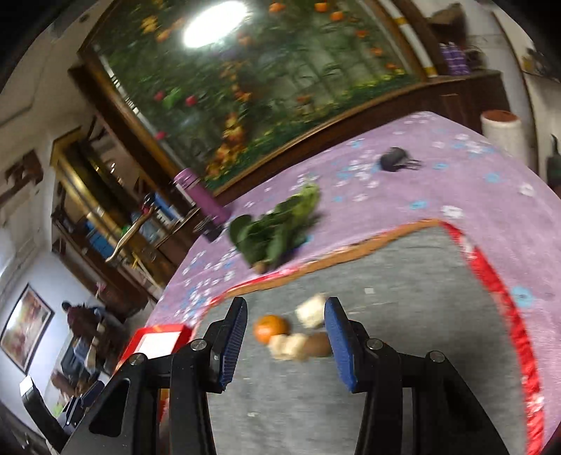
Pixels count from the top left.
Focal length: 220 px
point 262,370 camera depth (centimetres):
20
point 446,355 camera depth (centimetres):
11
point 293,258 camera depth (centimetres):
32
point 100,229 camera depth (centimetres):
184
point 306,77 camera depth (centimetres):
100
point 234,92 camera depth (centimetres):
107
